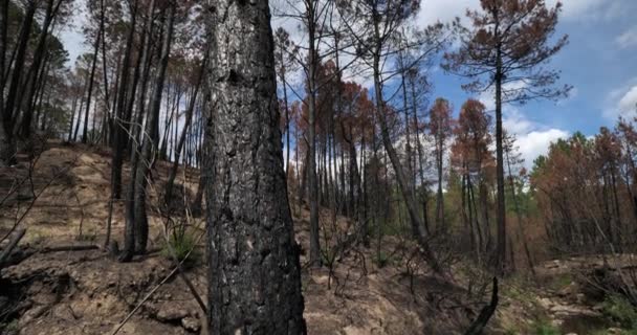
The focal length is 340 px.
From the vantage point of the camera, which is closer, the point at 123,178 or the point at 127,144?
the point at 123,178

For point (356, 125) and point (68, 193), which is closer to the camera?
point (68, 193)

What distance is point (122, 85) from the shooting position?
6992 millimetres

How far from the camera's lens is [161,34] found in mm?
5973

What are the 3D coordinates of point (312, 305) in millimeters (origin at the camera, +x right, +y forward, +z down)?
(-73, 4324, 1738)

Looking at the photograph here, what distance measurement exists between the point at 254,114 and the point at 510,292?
8.61 m

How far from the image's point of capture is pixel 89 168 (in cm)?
884

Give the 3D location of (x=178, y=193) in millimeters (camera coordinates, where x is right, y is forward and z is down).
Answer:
(-3742, 9172, 687)

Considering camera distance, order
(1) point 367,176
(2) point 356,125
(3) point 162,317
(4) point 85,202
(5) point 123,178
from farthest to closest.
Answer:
(2) point 356,125, (1) point 367,176, (5) point 123,178, (4) point 85,202, (3) point 162,317

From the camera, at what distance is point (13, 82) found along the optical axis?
855cm

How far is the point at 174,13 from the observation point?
5.75 m

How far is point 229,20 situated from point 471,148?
64.2 ft

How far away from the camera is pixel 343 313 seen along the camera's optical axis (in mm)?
4254

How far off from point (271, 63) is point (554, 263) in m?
15.2

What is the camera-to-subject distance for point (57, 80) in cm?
2028

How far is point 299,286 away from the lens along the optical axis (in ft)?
4.38

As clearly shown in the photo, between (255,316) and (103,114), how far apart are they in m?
23.1

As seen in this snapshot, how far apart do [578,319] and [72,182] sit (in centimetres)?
1144

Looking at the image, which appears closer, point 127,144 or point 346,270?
point 346,270

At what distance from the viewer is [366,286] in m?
5.22

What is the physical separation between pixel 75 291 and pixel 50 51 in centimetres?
1571

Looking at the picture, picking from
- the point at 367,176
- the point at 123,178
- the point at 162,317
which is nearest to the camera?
the point at 162,317

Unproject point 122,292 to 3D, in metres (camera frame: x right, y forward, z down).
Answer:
(-2.24, 3.90, 1.43)
